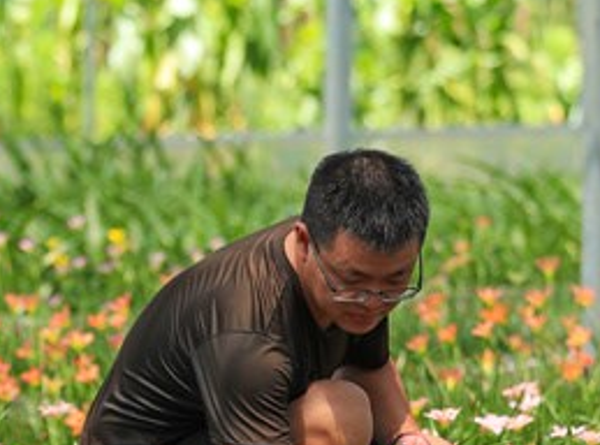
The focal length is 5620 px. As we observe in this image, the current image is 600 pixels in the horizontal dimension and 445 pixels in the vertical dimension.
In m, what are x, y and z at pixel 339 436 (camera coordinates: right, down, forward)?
(0.06, 0.34, 8.85)

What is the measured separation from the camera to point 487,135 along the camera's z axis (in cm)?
2252

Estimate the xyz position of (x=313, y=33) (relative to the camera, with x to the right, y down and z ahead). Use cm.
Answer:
(6, -77, 2278)

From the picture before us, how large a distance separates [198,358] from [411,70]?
1433 centimetres

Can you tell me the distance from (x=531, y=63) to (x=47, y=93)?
2.37m

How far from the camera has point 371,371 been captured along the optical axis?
9.53 metres

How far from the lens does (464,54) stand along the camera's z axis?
919 inches

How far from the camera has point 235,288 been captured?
8.82m

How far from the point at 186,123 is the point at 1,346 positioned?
8.34 metres

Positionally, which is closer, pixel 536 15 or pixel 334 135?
pixel 334 135

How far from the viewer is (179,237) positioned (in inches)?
707

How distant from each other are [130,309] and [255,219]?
257 cm

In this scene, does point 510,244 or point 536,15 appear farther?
point 536,15

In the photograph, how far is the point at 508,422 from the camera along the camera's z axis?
9.69 metres

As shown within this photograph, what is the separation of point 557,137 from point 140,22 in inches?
68.2

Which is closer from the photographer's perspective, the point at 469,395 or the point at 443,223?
the point at 469,395

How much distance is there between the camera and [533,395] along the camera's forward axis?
35.2ft

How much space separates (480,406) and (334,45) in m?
4.86

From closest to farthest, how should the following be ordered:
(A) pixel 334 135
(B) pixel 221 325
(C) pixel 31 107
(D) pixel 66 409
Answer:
(B) pixel 221 325, (D) pixel 66 409, (A) pixel 334 135, (C) pixel 31 107

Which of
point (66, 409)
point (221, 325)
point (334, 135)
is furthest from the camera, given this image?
point (334, 135)

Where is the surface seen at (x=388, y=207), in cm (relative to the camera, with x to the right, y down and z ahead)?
(13, -2, 840)

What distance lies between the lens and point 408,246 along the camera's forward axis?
8424mm

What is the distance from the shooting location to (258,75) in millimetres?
22420
